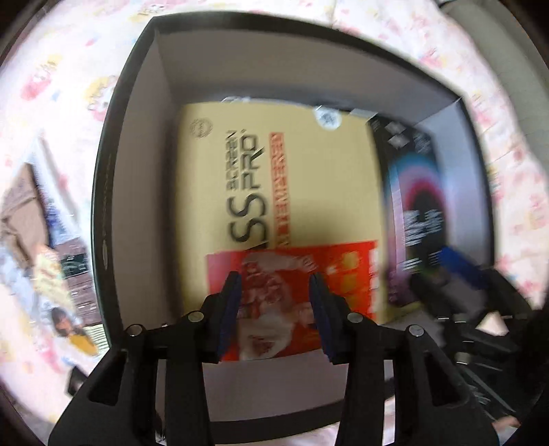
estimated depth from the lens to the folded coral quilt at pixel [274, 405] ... Can't see any folded coral quilt.
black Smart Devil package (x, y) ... [415, 192]
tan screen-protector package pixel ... [302, 178]
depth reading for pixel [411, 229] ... 170 millimetres.
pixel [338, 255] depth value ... 168 millimetres.
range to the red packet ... 167 millimetres.
